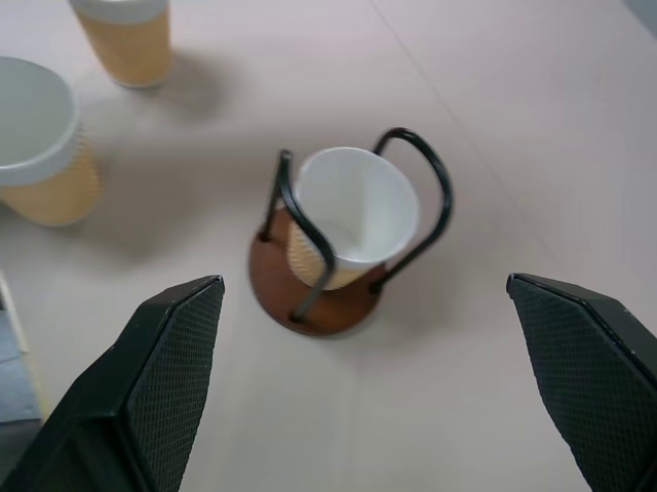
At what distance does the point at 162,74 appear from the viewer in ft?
1.05

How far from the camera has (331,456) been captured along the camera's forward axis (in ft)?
0.82

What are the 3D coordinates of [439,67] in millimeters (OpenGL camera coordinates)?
(118, 182, -407)

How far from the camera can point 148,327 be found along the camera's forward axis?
7.1 centimetres

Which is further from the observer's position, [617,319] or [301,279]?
[301,279]

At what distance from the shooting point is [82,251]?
0.871 ft

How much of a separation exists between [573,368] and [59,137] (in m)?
0.30

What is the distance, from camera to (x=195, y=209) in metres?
0.30

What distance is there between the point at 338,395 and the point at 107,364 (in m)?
0.22

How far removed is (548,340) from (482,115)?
0.36m

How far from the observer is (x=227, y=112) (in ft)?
1.10

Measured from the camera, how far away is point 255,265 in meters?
0.28

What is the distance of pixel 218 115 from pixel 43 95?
0.414ft

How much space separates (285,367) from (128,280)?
119 mm

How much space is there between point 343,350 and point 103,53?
27.1 cm

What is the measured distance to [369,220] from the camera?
27.5 centimetres

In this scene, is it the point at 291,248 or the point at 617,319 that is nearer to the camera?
the point at 617,319

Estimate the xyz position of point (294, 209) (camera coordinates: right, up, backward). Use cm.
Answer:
(-1.3, 1.7, -18.4)

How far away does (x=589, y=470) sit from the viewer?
0.07m

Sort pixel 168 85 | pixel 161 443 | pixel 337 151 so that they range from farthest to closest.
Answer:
pixel 168 85 → pixel 337 151 → pixel 161 443

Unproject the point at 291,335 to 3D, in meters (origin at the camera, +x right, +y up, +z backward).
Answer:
(-0.022, -0.061, -0.277)

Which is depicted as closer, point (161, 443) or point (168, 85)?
point (161, 443)

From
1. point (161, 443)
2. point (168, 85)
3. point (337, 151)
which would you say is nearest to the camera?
point (161, 443)
